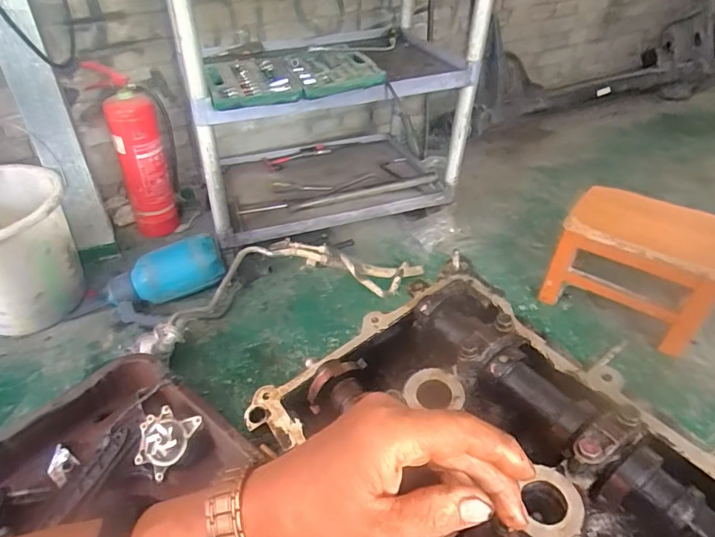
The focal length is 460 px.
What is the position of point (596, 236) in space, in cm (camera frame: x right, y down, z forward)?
(48.3, -6.6, 100.2)

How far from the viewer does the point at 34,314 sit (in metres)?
0.96

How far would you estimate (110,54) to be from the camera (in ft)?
3.46

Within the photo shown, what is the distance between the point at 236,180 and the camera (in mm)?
1270

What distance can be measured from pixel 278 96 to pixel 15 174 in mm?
697

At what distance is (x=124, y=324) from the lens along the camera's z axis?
3.377 ft

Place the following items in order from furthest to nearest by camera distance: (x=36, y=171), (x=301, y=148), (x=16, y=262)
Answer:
(x=301, y=148) > (x=36, y=171) > (x=16, y=262)

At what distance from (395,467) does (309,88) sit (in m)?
0.86

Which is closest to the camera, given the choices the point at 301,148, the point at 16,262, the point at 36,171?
the point at 16,262

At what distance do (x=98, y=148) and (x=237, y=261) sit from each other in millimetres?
471

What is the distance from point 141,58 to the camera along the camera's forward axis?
3.666ft

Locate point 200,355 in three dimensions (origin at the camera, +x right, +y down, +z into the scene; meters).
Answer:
(-0.355, 0.195, 1.002)

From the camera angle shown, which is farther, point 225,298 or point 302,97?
point 225,298

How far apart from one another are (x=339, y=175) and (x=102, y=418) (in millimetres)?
850

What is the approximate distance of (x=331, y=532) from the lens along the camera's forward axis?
0.20 m

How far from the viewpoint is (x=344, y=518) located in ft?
0.66

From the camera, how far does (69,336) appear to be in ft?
3.28

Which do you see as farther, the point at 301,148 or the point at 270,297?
the point at 301,148

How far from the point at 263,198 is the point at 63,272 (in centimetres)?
51.8

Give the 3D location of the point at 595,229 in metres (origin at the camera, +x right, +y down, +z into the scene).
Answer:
(0.480, -0.081, 1.001)

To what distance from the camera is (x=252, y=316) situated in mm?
1064

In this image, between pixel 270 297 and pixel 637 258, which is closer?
pixel 637 258

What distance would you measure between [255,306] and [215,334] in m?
0.11
